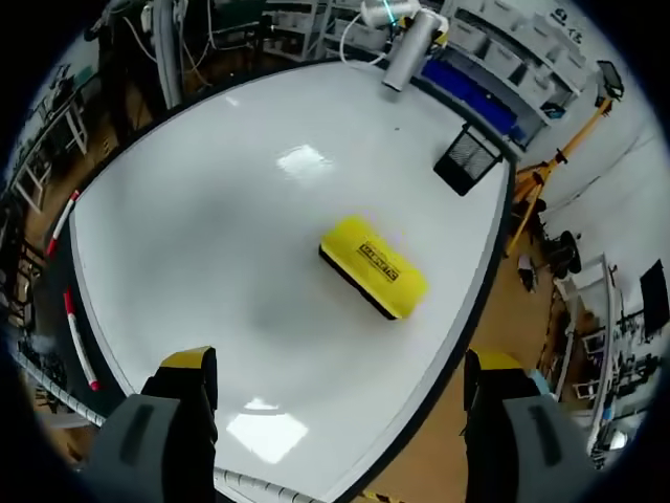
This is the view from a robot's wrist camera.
**Which has the larger depth value, the point at (401, 144) or the eraser seen at (373, 266)?**
The point at (401, 144) sits farther back.

**Looking at this photo, is the point at (155, 269) farther from the camera than the pen holder seen at (468, 159)?**
no

**How far does the point at (188, 346) lie from the point of view of this shot (cm)?**
That's 15.9 centimeters.

